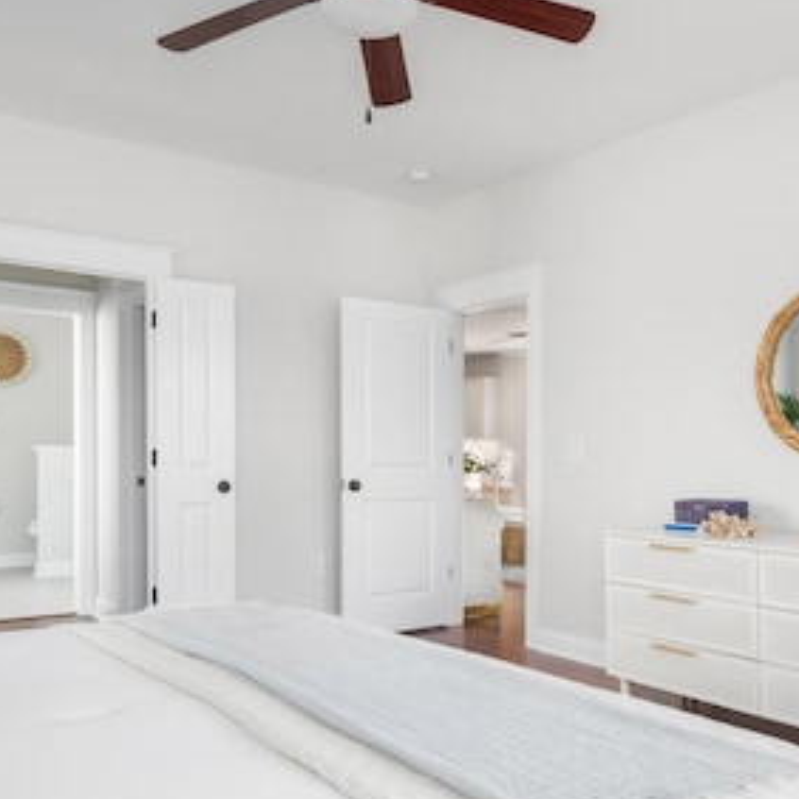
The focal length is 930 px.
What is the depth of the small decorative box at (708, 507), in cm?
395.7
